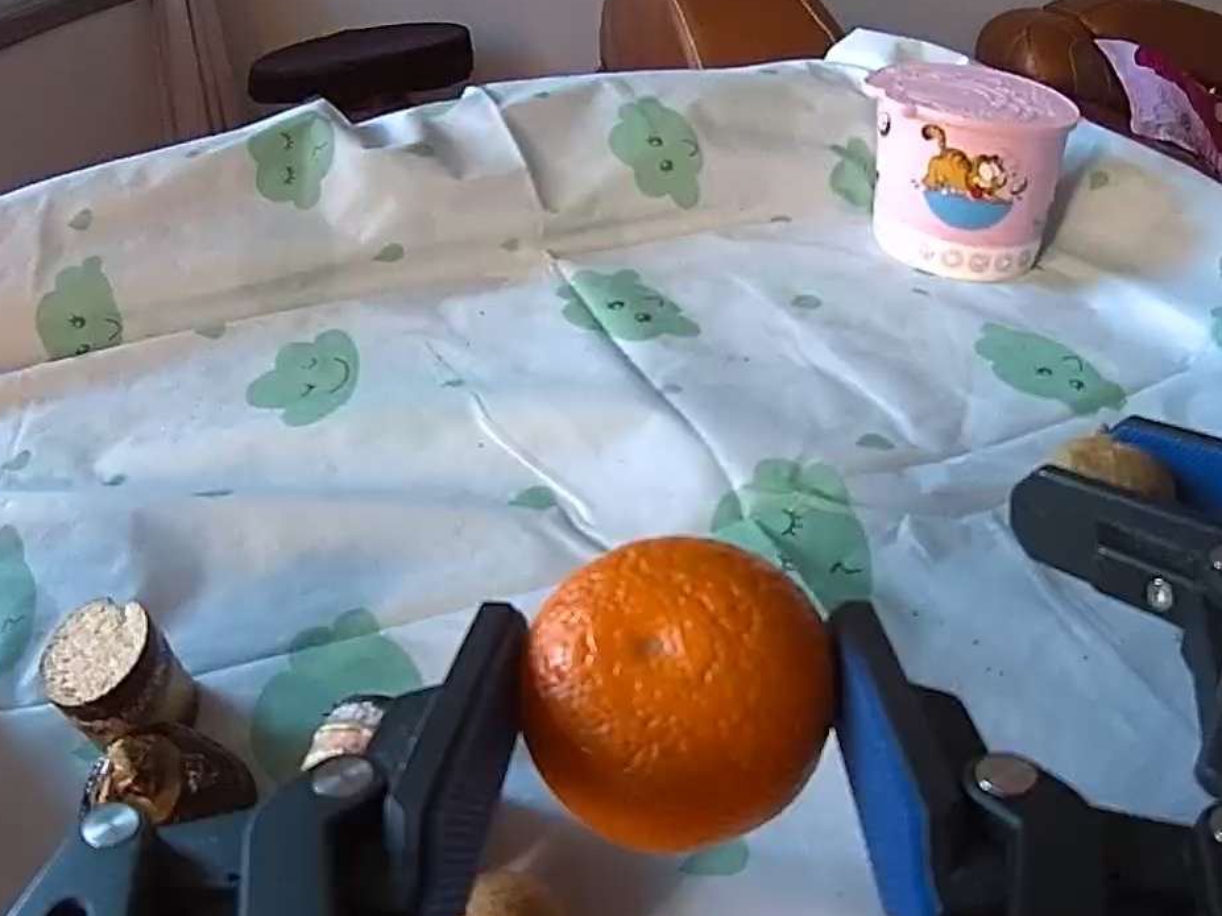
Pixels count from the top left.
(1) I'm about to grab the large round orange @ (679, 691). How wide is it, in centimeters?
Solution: about 4.2 centimetres
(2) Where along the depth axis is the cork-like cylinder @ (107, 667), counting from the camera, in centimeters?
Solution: about 13.6 centimetres
